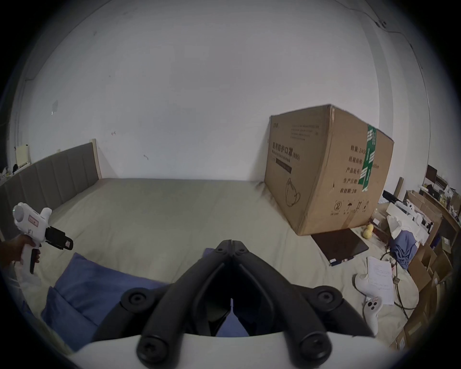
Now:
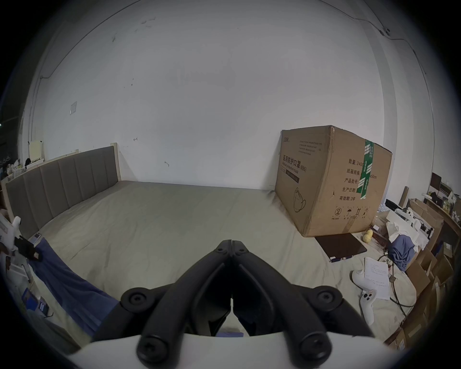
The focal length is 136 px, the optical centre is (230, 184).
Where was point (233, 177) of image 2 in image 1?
[218, 168]
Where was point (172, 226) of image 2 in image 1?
[147, 229]
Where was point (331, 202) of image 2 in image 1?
[330, 195]
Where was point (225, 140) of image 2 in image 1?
[208, 127]
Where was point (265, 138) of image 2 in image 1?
[252, 125]
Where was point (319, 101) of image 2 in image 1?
[311, 85]
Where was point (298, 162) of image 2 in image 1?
[289, 150]
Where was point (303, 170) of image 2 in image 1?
[296, 158]
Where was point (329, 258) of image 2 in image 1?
[329, 261]
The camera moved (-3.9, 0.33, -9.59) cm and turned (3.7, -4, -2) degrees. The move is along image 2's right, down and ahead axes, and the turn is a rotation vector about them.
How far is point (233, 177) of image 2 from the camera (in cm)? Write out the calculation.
Same point in image 1: (218, 168)
Lens distortion: small
Corrected for the turn = (218, 168) rotated by (-3.7, 4, 2) degrees = (228, 177)
Disparity in x = 228 - 233 = -5 px, too small to triangulate
Estimated depth: about 110.2 cm
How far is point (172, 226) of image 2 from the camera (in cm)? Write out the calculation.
Same point in image 1: (147, 229)
Lens distortion: too large to triangulate
Estimated depth: about 56.3 cm
